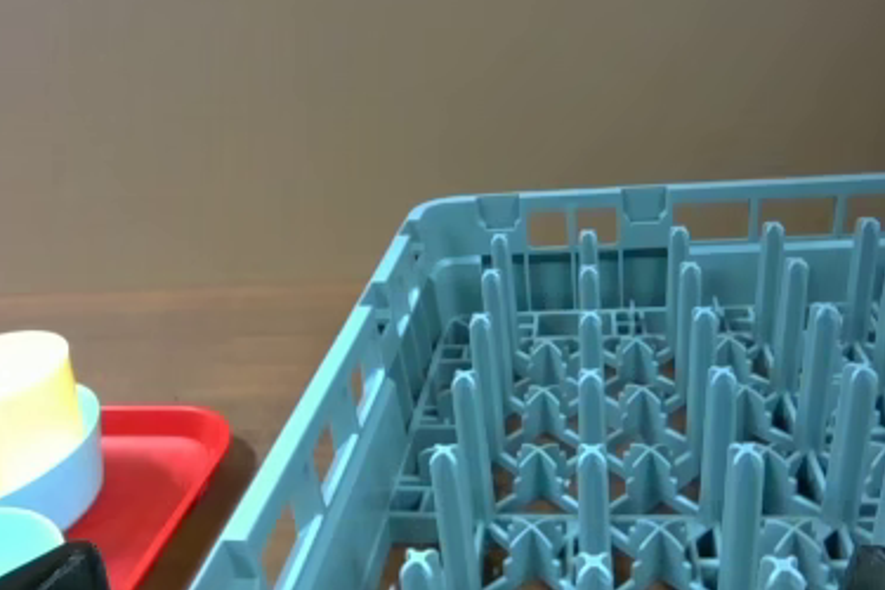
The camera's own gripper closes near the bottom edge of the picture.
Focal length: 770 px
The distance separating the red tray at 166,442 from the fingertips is 405 millimeters.
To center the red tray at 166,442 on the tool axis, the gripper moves 186 millimeters to the left and 194 millimeters down.
